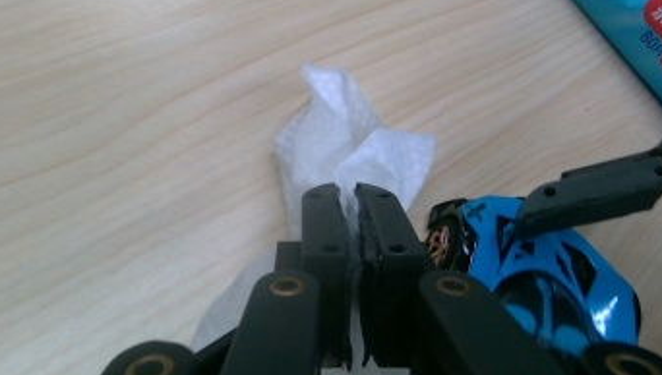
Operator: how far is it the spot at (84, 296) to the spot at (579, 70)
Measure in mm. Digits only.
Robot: 243
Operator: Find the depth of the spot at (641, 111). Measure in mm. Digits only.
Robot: 222
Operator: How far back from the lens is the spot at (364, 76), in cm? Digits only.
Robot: 18.1
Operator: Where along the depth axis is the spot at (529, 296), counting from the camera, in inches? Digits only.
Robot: 5.1
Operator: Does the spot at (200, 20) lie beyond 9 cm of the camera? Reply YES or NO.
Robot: YES
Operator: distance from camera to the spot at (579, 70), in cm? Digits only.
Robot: 22.2
